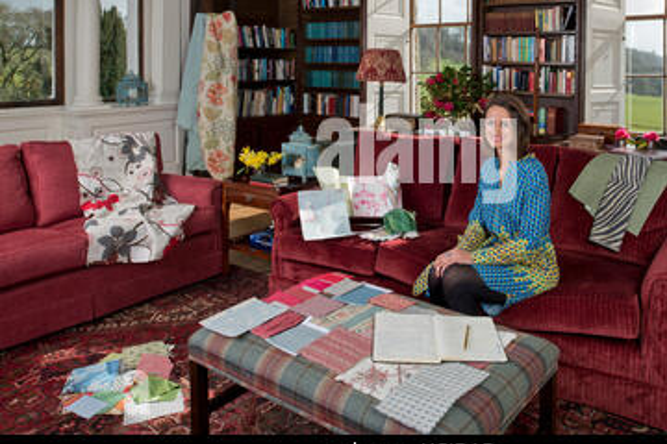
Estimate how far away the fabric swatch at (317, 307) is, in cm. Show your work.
Edge pixels: (291, 308), (343, 306)
True span ≈ 19.1 cm
Span in the image = √((343 − 291)² + (308 − 306)²) = 52 px
Focal length ≈ 650 px
Distance from the camera = focal length × true span / span in the image = 650 × 19.1 / 52 = 238.8 cm
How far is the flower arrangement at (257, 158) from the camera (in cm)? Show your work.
Edge pixels: (238, 153), (281, 161)
True span ≈ 29.7 cm
Span in the image = √((281 − 238)² + (161 − 153)²) = 44 px
Distance from the camera = focal length × true span / span in the image = 650 × 29.7 / 44 = 438.8 cm
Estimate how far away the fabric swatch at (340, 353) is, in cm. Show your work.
Edge pixels: (300, 355), (371, 339)
True span ≈ 22.8 cm
Span in the image = √((371 − 300)² + (355 − 339)²) = 73 px
Distance from the camera = focal length × true span / span in the image = 650 × 22.8 / 73 = 203.0 cm
